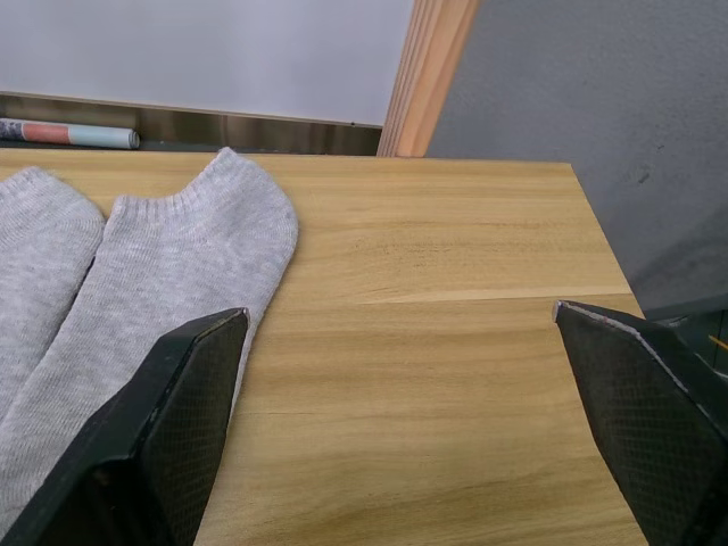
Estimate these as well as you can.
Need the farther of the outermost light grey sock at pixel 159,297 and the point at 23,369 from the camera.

The outermost light grey sock at pixel 159,297

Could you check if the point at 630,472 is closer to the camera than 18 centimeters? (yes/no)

Yes

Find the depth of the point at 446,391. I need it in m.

0.161 meters

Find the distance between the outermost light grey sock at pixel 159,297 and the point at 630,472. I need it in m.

0.157 meters

